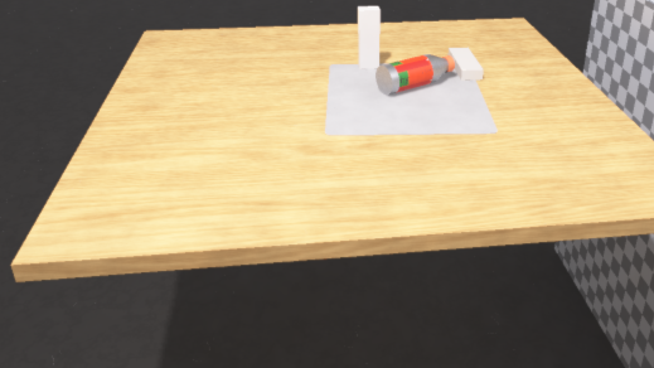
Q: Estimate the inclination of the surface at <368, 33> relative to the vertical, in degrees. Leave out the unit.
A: 0
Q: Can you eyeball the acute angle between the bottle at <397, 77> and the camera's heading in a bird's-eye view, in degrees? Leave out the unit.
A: 62
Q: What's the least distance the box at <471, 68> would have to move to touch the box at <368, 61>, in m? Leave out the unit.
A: 0.15
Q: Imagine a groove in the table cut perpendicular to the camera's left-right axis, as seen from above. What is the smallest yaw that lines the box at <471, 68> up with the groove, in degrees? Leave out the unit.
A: 2
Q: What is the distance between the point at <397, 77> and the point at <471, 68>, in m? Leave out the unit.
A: 0.17
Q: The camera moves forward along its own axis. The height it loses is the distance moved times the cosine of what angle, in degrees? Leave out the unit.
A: 58
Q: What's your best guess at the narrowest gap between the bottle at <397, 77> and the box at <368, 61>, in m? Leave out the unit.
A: 0.08
